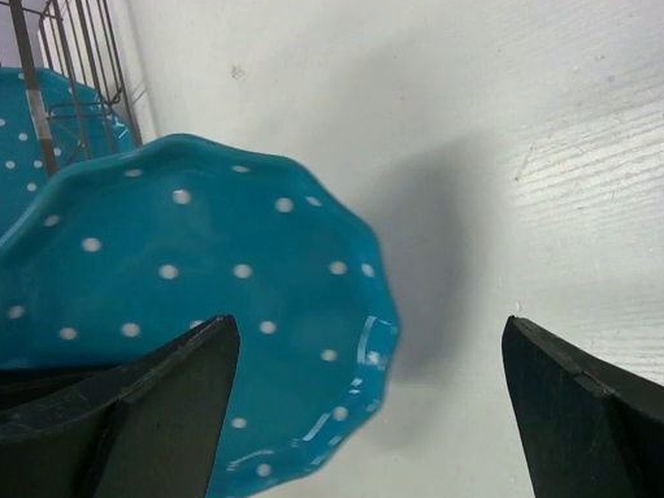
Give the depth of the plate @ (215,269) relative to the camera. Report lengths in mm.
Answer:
252 mm.
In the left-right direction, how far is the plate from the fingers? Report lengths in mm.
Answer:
Left by 75 mm.
